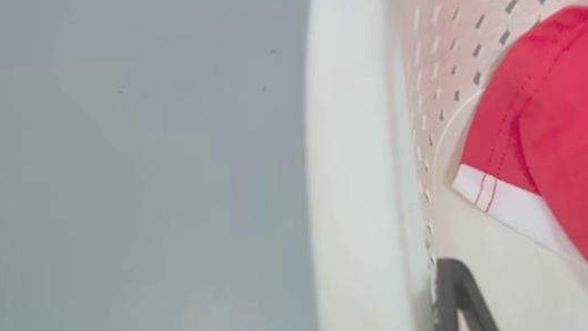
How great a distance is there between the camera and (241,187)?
0.25 m

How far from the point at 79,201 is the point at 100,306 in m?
0.05

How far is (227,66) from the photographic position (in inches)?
10.21

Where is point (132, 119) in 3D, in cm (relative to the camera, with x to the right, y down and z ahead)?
(-6.9, -2.0, 26.3)

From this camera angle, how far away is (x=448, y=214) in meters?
0.21

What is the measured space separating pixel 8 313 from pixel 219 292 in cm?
8.9

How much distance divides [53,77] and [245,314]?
0.14 meters

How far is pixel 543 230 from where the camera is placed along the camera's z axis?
0.20 m

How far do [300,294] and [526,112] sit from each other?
4.68 inches

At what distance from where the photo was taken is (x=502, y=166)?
20.5cm

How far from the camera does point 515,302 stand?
0.647ft

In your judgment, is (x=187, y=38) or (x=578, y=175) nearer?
(x=578, y=175)

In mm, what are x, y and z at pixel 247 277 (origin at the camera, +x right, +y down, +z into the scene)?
(-19, 47, 239)

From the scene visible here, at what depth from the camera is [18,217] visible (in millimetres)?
264

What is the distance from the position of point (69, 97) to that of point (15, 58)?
3.2 centimetres

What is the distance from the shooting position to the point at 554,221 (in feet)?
0.65

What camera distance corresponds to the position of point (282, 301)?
0.766 ft

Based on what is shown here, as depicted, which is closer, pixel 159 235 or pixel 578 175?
pixel 578 175

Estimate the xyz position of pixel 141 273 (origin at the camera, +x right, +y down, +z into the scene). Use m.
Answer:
(-0.062, 0.046, 0.248)

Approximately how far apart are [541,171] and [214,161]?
13.9 centimetres
